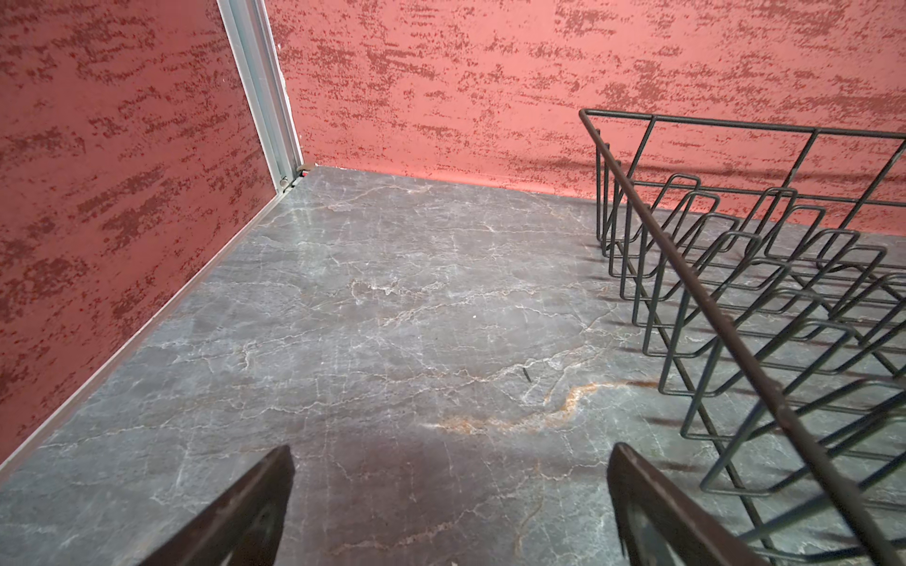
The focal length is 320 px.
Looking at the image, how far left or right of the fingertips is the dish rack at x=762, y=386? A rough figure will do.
right 10 cm
